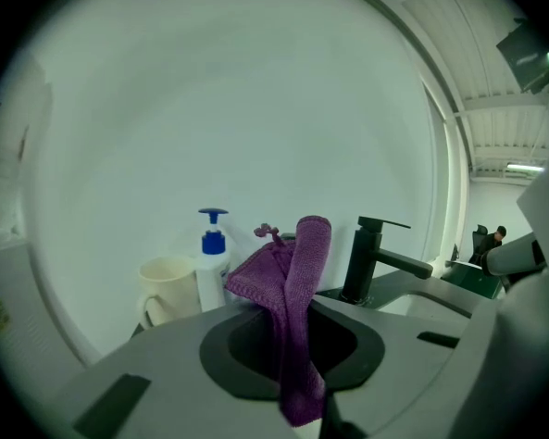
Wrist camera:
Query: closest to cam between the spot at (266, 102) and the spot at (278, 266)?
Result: spot at (278, 266)
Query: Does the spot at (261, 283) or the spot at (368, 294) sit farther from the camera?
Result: spot at (368, 294)
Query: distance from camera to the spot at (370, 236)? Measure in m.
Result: 0.228
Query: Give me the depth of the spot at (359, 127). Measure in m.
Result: 0.275
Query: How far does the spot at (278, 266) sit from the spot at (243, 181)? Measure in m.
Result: 0.162
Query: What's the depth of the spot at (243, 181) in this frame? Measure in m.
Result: 0.221
